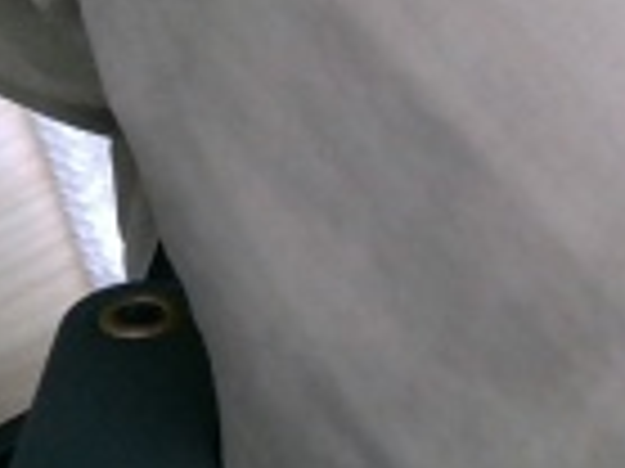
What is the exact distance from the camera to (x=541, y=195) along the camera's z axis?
0.197 ft

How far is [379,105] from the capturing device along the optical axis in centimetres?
6.1

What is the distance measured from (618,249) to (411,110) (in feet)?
0.051

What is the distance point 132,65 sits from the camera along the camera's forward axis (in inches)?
2.71

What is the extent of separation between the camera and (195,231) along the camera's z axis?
6.9 cm

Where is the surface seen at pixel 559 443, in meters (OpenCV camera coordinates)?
(0.016, 0.013, 0.061)

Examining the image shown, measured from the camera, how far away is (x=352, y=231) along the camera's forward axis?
0.064 meters

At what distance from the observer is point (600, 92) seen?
0.061 metres

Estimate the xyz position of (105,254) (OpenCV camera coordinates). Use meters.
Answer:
(-0.067, 0.006, 0.322)

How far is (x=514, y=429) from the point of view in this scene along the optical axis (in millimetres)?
62

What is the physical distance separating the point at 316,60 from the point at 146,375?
29 millimetres

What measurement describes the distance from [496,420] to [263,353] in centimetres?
1.6

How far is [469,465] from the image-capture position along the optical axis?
0.061 m

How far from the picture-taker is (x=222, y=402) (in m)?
0.071

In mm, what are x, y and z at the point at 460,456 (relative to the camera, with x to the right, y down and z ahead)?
(9, 14, 62)
